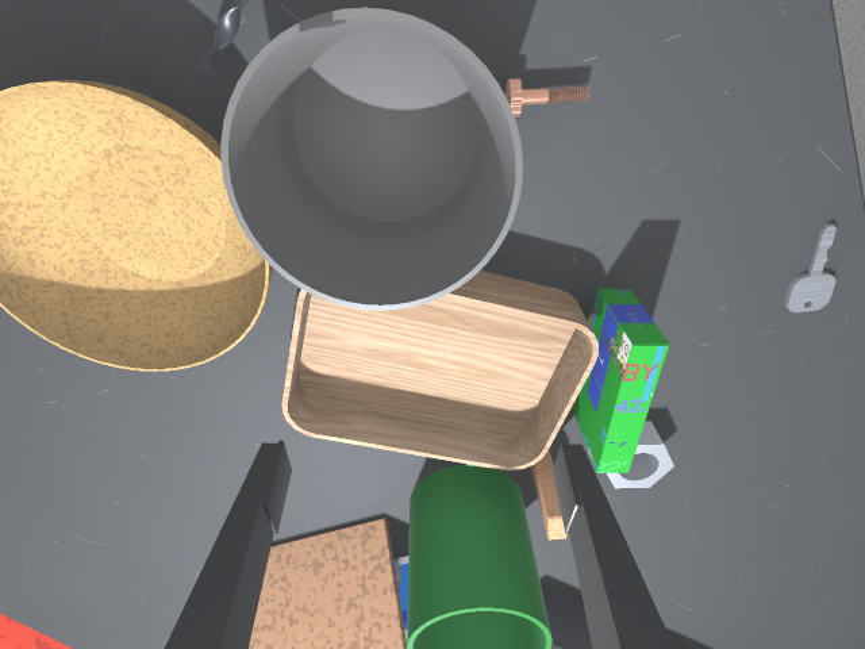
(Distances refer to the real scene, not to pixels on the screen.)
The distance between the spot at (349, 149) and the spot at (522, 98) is 77 millimetres.
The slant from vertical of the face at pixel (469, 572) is 0 degrees.
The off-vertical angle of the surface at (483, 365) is 90 degrees.
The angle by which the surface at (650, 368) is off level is 0 degrees.
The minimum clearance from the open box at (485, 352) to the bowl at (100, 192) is 13 millimetres.
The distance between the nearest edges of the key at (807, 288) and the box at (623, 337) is 86 millimetres.
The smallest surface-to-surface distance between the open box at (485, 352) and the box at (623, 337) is 5 millimetres.
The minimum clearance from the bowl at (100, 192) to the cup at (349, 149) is 8 millimetres.
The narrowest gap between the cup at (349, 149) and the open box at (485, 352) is 7 millimetres.
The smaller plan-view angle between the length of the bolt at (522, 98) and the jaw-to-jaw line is 4 degrees.
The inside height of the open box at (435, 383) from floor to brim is 30 millimetres.
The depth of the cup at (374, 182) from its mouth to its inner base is 69 millimetres.
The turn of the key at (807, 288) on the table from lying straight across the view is 83 degrees.
